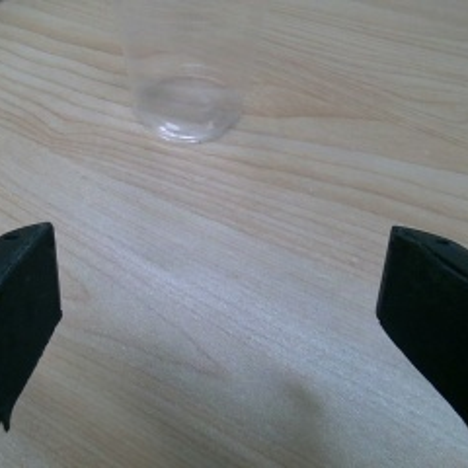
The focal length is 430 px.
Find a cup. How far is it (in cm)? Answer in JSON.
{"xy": [188, 36], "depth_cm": 14.5}
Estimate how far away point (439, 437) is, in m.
0.116
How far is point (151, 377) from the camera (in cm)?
12.5
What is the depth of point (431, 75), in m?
0.208
